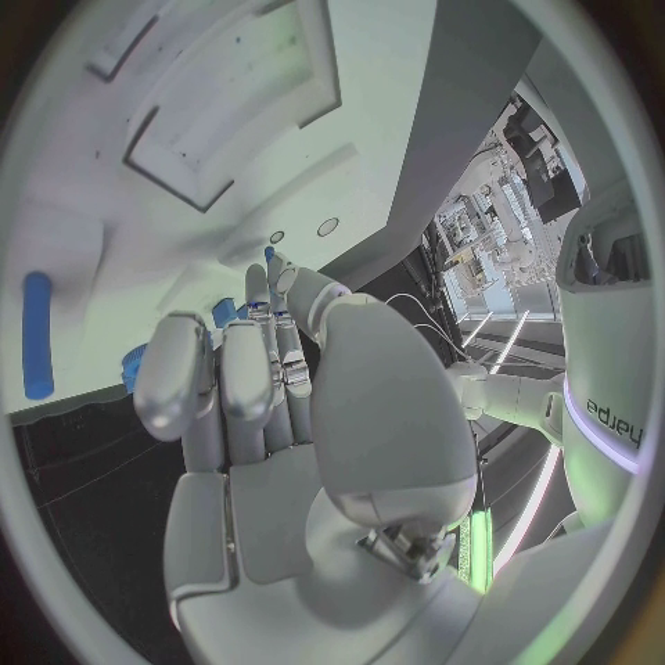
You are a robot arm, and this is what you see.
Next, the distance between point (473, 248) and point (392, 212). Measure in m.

3.578

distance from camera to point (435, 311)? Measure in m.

0.658

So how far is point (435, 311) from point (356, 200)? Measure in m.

0.644

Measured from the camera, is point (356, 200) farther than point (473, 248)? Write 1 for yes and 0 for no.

0

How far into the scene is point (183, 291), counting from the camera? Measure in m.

0.124

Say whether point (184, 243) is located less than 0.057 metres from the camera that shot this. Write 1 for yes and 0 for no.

0

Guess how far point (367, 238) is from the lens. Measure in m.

0.266

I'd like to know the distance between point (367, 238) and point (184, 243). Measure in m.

0.241

